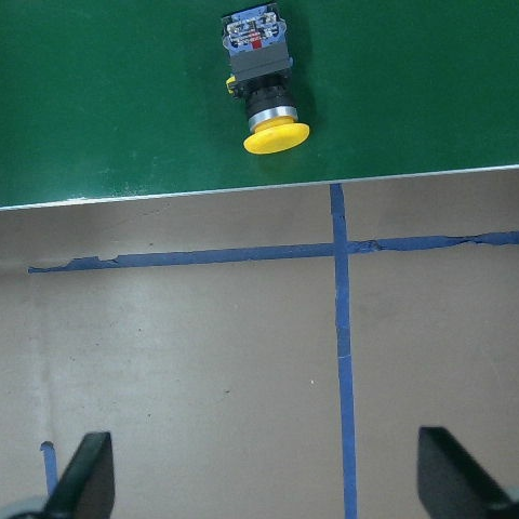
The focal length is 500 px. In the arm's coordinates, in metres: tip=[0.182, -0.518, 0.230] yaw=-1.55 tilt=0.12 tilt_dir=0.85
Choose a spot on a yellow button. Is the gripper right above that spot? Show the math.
Yellow button: at (271, 137)
Spot straight below the gripper: (269, 327)
Error right in the picture ≈ 0.005 m
Error up in the picture ≈ 0.125 m
Picture right, in the arm's axes = (cos(yaw), sin(yaw)) = (cos(-1.55), sin(-1.55)) = (0.021, -1.000)
Picture up, in the arm's axes = (-sin(yaw), cos(yaw)) = (1.000, 0.021)
Move = error right · picture right + error up · picture up = 0.005 · (0.021, -1.000) + 0.125 · (1.000, 0.021) = (0.125, -0.002) m
New position = tip + move = (0.182, -0.518) + (0.125, -0.002) = (0.307, -0.520) m
Length of the move = √(0.125² + (-0.002)²) = 0.125 m
Lined up (within 0.02 m)? 0.125 ≥ 0.02, so no
